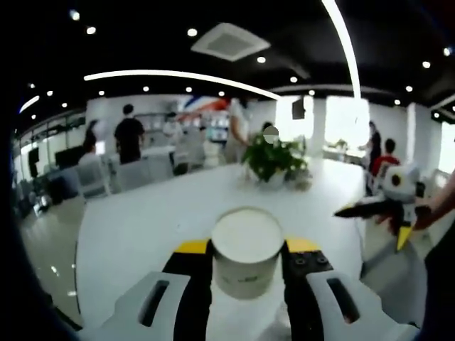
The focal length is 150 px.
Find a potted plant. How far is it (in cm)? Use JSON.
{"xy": [275, 161], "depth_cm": 81.1}
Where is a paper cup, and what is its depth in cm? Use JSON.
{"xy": [247, 234], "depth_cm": 9.8}
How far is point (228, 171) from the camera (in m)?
1.250
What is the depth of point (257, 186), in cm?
93.3
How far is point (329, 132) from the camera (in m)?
4.473
